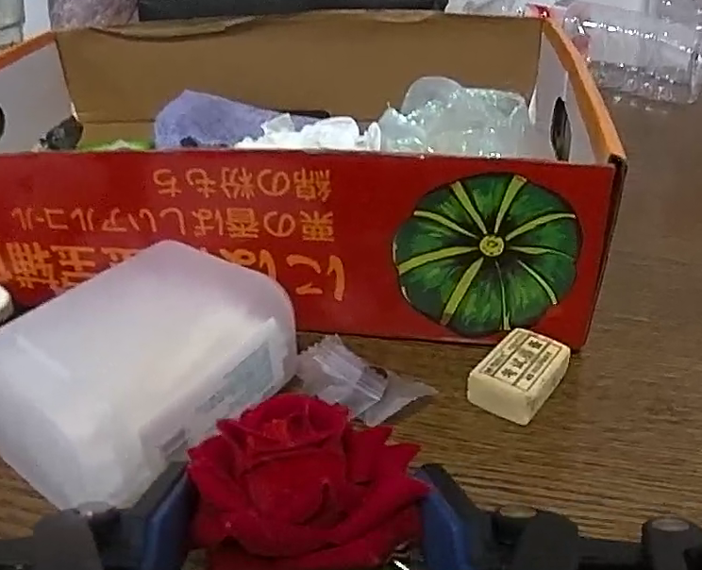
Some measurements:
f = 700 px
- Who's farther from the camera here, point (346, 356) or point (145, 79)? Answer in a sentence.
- It's point (145, 79).
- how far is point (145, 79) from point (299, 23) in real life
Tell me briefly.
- 4.4 inches or so.
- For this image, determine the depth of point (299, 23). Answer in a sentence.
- That's 16.1 inches.
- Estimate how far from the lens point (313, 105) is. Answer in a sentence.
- I'd say 17.1 inches.
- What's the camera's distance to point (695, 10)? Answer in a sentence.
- The depth is 19.9 inches.
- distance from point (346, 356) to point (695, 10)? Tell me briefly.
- Roughly 19.2 inches in a straight line.
